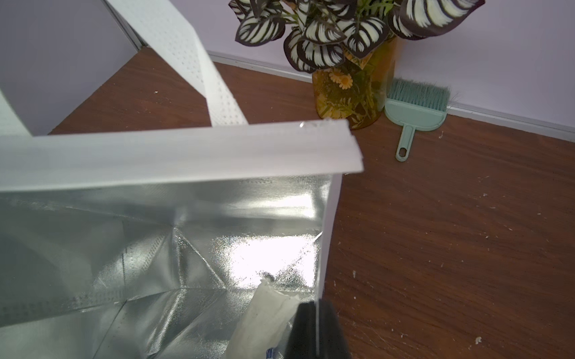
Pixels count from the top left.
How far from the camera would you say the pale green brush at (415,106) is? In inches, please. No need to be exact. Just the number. 17
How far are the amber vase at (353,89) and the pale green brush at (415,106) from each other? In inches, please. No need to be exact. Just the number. 6
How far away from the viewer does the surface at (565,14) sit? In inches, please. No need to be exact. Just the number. 11
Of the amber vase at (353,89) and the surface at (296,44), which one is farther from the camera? amber vase at (353,89)
